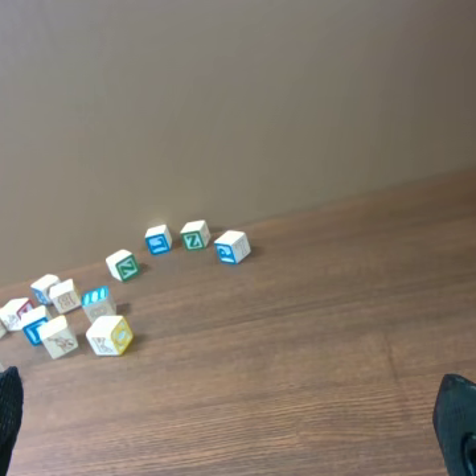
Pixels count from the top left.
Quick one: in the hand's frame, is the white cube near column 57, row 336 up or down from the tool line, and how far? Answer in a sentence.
It's 0.22 m down.
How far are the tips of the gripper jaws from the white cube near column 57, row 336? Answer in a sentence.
That's about 0.42 m.
